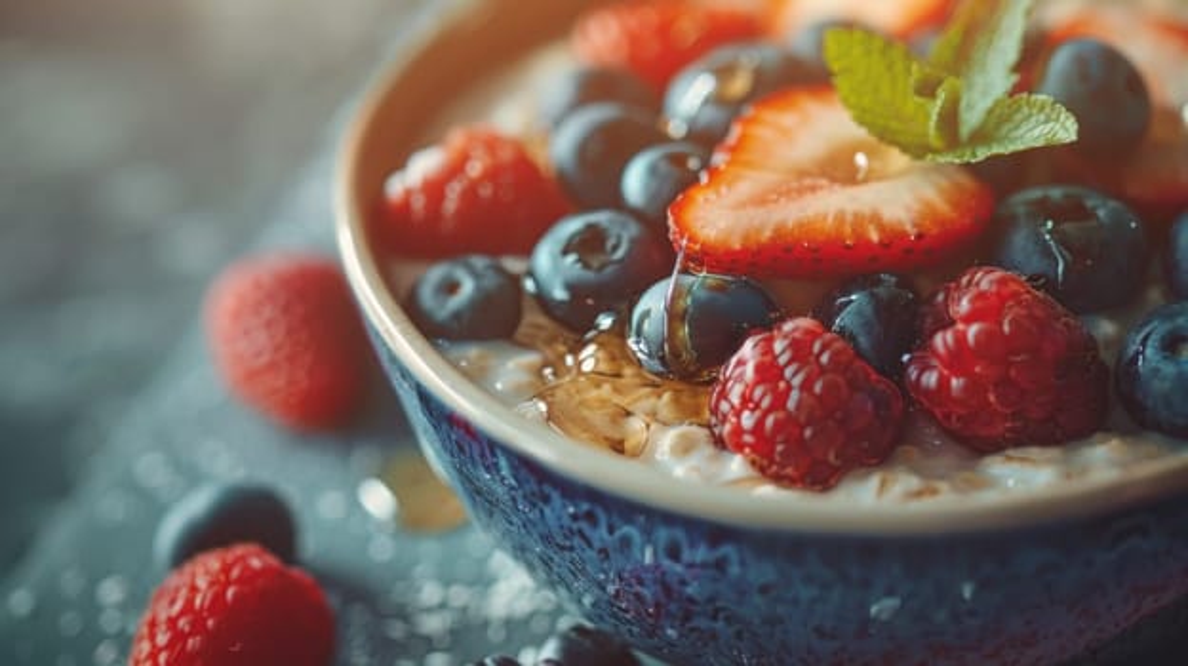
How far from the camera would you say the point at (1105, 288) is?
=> approx. 22.5 cm
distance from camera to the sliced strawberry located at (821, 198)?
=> approx. 23.2 cm
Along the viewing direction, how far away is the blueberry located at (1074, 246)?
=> approx. 22.4 cm
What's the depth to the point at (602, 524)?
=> approx. 21.2 cm
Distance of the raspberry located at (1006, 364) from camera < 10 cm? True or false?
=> false
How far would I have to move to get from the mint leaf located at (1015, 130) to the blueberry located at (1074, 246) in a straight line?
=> approx. 1.6 cm
